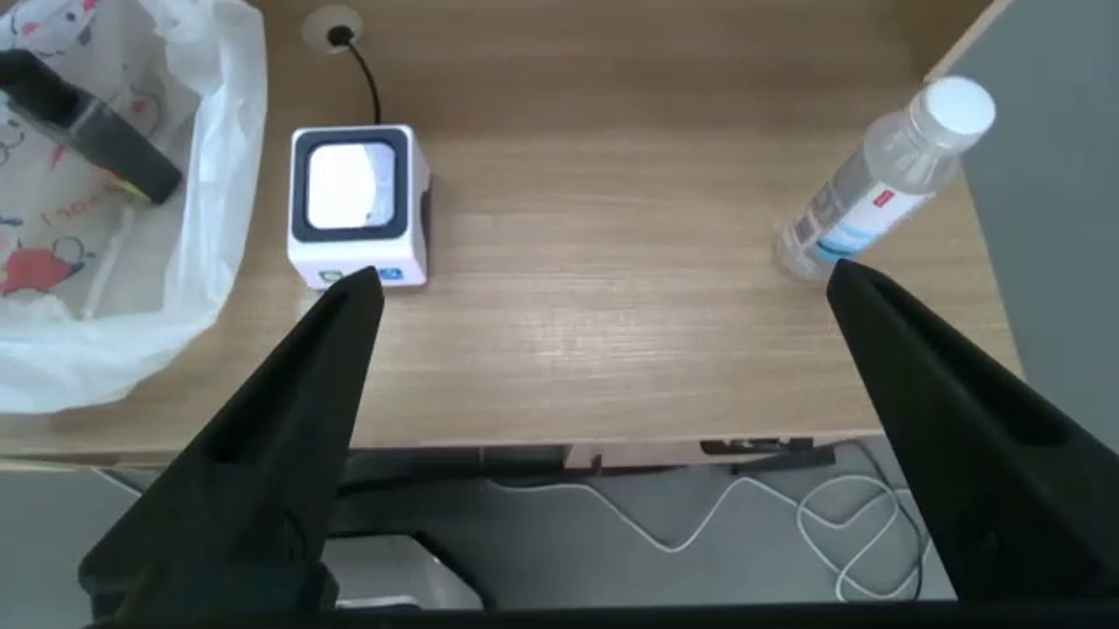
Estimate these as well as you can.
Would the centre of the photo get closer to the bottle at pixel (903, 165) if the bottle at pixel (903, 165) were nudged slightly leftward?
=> Yes
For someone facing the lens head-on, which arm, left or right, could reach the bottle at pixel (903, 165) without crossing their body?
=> Left
